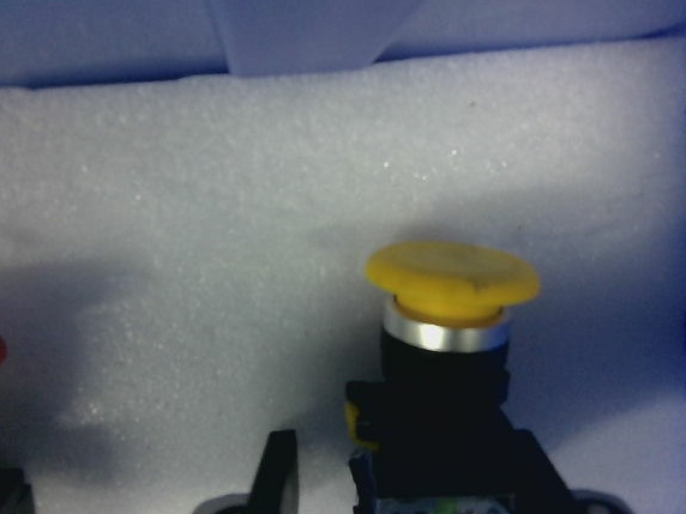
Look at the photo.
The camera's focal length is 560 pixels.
**How far is the yellow button at pixel <452, 286> to the surface at <194, 152>? Use a full sentence.**
The actual distance between the yellow button at pixel <452, 286> and the surface at <194, 152> is close to 67 mm.

**Checking: how far is the yellow button at pixel <452, 286> from my camera right now? Use a full sentence.**
Along the camera's viewing axis, the yellow button at pixel <452, 286> is 114 mm out.

**Which is closest to the camera between the surface at <613, 313> and the surface at <194, 152>? Use a full sentence.**
Looking at the surface at <613, 313> and the surface at <194, 152>, what sits nearer the lens is the surface at <194, 152>.

